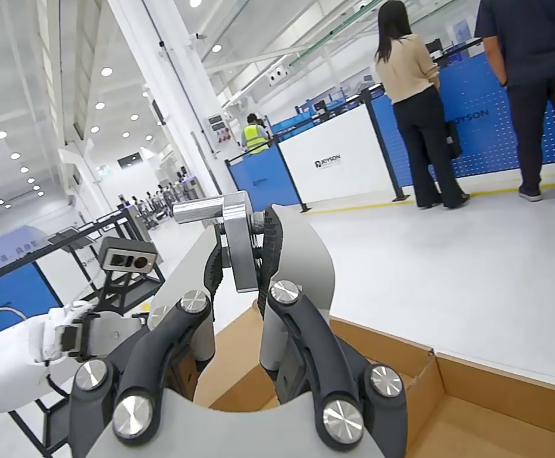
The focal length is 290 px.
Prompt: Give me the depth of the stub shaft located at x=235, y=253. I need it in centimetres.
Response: 12

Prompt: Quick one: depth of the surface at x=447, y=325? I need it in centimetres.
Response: 141

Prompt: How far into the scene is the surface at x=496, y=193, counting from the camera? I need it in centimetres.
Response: 242

